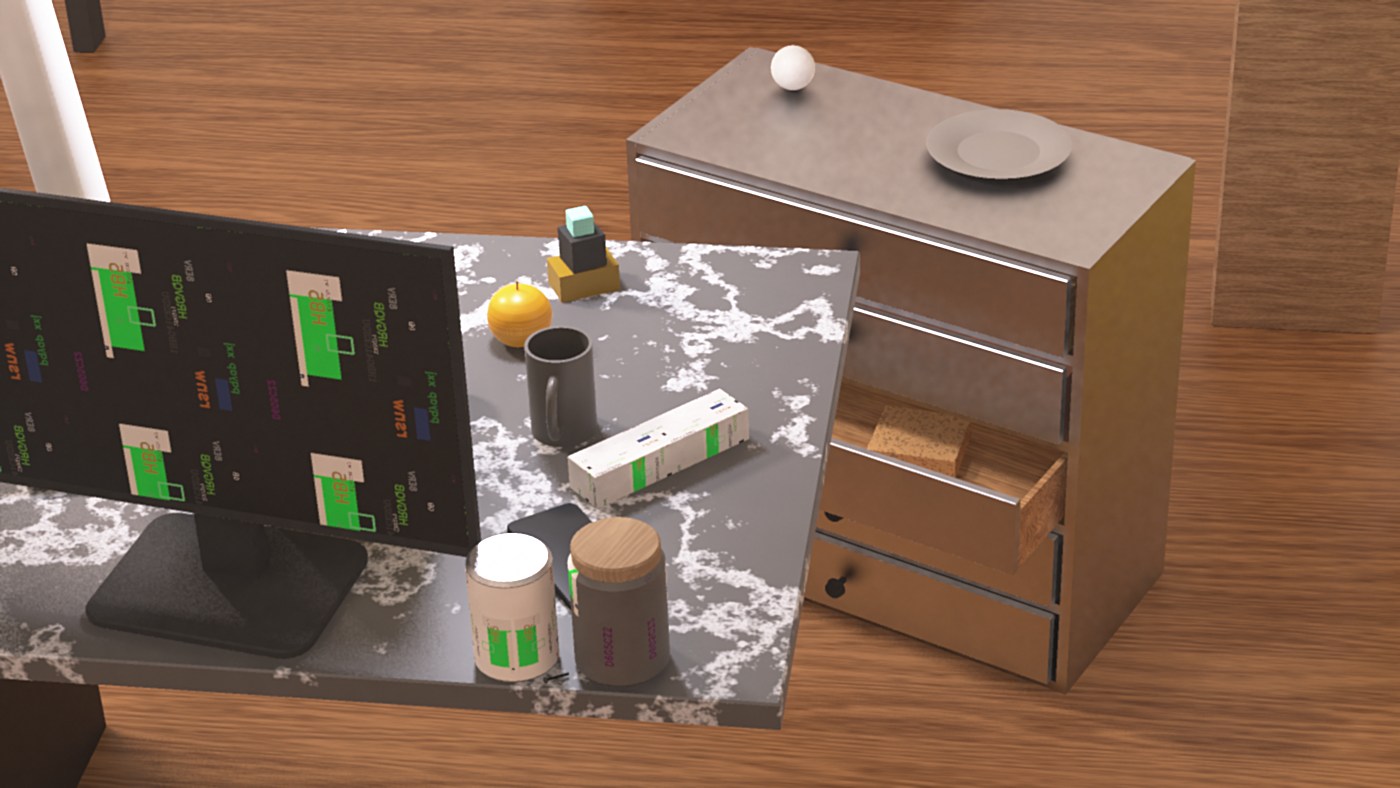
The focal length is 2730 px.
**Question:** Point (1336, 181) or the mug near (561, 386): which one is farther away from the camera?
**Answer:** point (1336, 181)

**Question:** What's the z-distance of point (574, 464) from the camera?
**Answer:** 2.56 metres

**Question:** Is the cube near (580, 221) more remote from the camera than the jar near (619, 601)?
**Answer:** yes

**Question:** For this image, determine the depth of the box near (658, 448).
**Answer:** 2.57 metres

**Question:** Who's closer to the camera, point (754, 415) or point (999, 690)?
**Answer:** point (754, 415)

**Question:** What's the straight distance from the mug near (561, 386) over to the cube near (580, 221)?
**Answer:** 0.29 metres

